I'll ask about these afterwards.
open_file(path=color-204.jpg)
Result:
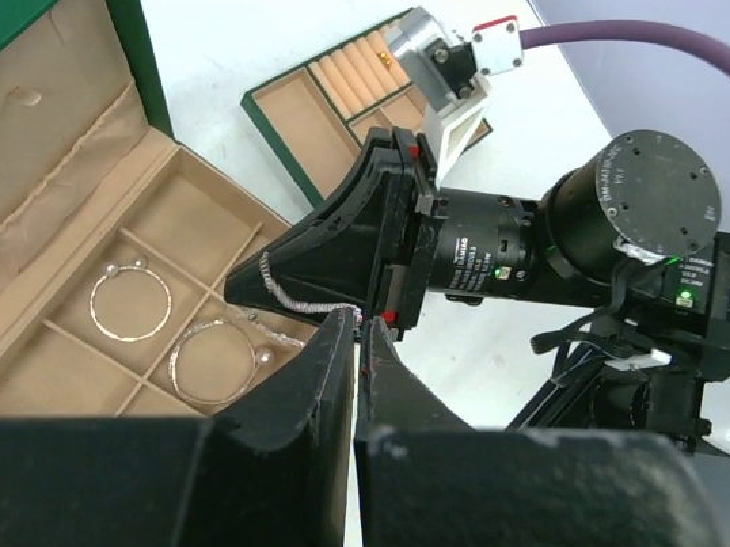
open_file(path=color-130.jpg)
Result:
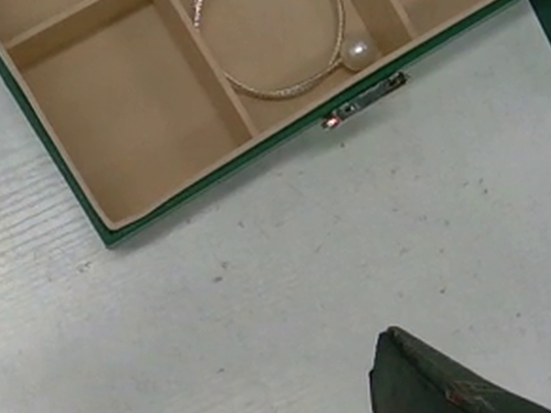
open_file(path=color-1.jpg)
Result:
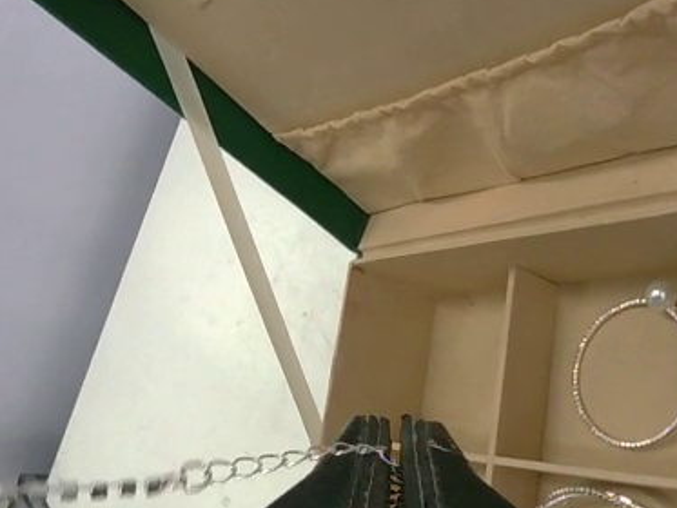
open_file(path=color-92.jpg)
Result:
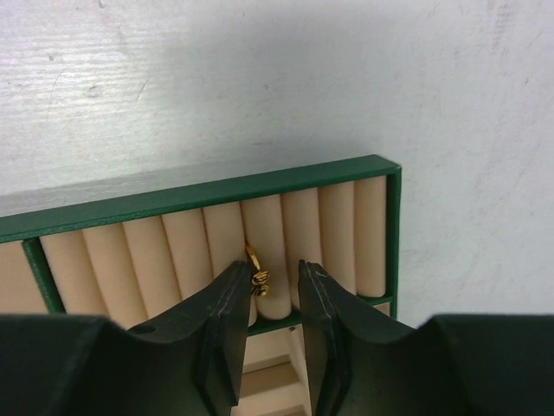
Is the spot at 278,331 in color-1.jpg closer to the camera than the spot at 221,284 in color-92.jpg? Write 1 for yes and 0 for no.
0

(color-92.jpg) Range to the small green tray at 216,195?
About 13.5 cm

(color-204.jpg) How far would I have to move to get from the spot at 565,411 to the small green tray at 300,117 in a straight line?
About 40.9 cm

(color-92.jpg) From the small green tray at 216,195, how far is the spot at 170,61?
About 5.5 cm

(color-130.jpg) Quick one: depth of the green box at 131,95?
About 32.0 cm

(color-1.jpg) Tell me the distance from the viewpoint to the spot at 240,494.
About 44.0 cm

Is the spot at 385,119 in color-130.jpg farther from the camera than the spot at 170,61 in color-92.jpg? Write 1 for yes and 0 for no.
1

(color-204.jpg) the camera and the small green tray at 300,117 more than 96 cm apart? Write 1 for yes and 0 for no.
0

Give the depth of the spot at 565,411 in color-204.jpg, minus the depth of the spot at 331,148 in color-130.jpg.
22.6 cm

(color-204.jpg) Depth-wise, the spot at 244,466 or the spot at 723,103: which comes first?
The spot at 244,466

